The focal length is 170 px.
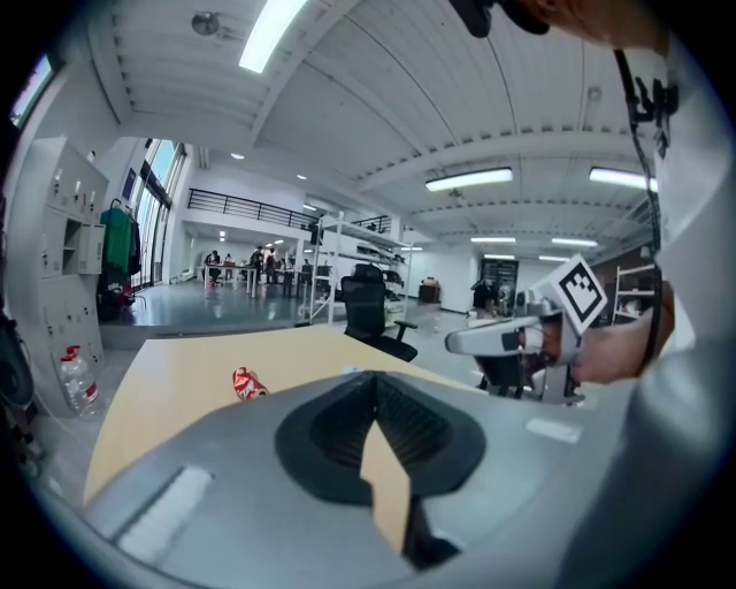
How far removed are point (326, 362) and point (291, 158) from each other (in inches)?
108.40

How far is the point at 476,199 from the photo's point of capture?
9.271 feet

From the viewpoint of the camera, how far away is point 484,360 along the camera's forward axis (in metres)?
0.188

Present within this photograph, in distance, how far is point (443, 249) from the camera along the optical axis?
514.2cm

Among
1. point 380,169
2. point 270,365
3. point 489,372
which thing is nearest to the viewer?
point 489,372

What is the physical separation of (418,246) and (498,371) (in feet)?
19.061

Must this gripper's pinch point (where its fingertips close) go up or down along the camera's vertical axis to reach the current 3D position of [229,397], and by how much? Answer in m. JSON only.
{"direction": "down", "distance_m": 0.251}

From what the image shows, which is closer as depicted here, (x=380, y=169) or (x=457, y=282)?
(x=380, y=169)

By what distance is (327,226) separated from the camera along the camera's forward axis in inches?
99.33

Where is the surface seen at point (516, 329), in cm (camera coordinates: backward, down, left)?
(-15.2, 4.7, -16.1)

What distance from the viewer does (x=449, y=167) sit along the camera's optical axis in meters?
2.081

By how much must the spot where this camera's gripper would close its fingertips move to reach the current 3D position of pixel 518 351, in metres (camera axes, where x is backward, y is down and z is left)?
(-0.042, 0.019, -0.159)

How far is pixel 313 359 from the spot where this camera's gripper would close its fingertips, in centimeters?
65.0

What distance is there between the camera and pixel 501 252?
15.814 feet

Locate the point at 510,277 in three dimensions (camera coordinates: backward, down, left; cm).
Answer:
(-489.5, -31.2, -476.5)

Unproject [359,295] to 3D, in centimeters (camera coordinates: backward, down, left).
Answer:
(-150.0, 7.0, 8.5)

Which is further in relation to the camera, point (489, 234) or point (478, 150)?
point (489, 234)

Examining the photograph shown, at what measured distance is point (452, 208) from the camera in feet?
11.239

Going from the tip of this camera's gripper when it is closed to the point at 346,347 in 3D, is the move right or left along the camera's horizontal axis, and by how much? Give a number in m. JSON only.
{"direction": "left", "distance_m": 0.118}

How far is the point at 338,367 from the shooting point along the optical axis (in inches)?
24.80

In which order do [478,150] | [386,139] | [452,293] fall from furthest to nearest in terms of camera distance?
1. [452,293]
2. [386,139]
3. [478,150]

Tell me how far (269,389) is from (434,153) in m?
2.695

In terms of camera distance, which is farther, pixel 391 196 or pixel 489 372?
pixel 391 196

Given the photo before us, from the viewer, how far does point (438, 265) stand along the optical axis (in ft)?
17.369

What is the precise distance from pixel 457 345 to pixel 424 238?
17.646 feet

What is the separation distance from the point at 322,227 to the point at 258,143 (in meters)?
1.534

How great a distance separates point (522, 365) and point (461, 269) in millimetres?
5528
